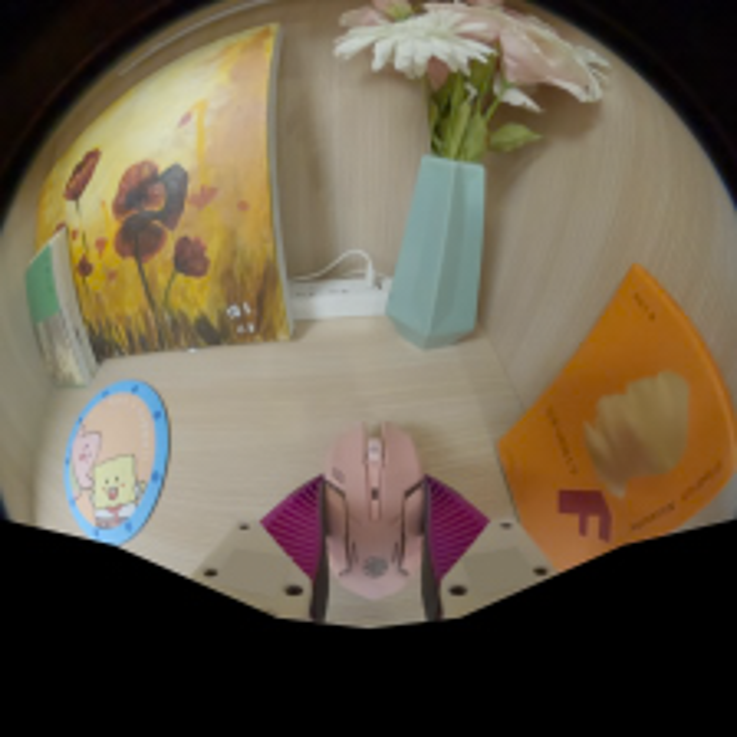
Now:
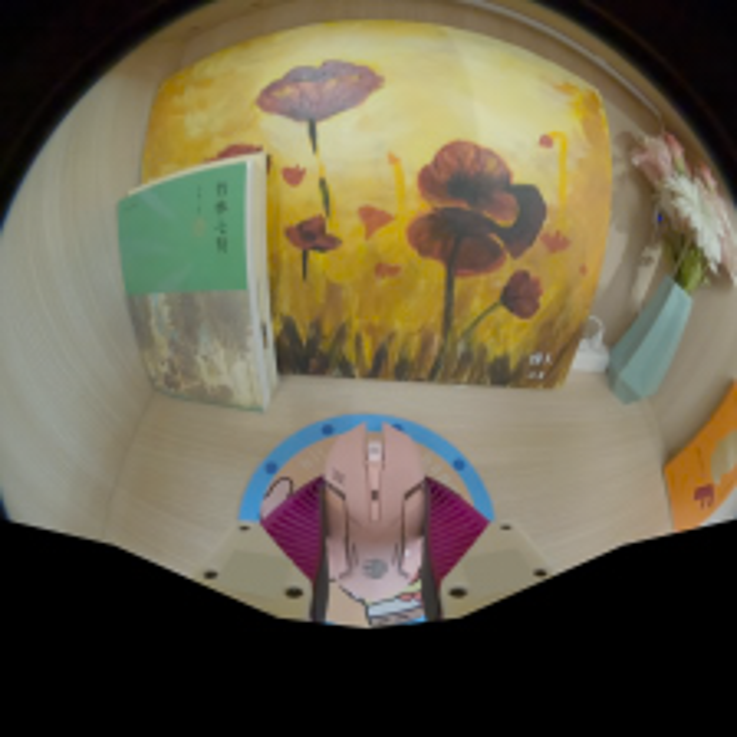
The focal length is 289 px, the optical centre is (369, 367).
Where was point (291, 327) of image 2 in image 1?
[90, 326]
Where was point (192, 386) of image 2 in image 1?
[61, 377]
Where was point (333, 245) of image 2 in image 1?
[91, 269]
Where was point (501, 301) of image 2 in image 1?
[176, 268]
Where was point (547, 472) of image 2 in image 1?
[232, 428]
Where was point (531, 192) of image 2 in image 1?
[173, 170]
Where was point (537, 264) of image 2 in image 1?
[193, 224]
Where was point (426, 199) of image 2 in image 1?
[117, 219]
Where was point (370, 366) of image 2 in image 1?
[128, 345]
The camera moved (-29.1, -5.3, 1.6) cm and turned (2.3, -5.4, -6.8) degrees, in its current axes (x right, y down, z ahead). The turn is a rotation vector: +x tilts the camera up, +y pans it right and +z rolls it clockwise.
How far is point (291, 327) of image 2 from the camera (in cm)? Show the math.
Match in image 1: (90, 326)
Lens distortion: too large to triangulate
Depth by eye ≈ 28.1 cm
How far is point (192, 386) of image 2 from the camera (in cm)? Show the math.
Match in image 1: (61, 377)
Lens distortion: too large to triangulate
Depth by eye ≈ 27.3 cm
